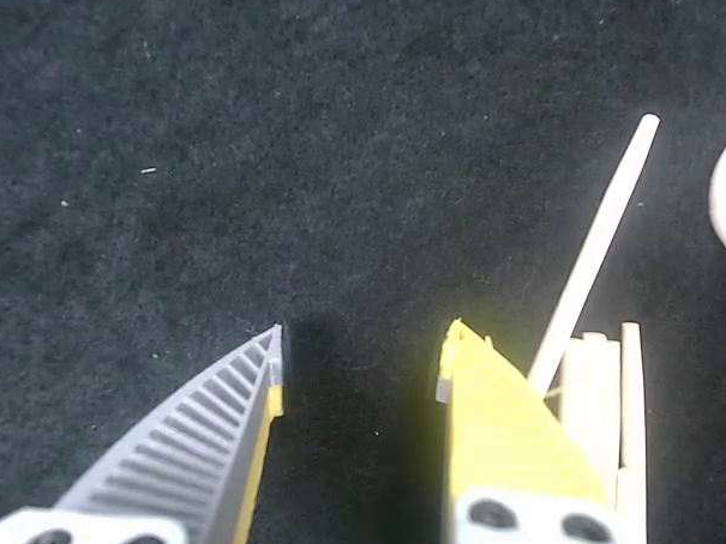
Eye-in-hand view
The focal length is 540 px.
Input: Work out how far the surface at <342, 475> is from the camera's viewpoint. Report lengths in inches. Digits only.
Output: 5
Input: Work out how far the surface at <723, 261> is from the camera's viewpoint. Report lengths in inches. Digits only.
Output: 6
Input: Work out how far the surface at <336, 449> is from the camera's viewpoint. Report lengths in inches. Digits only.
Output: 5
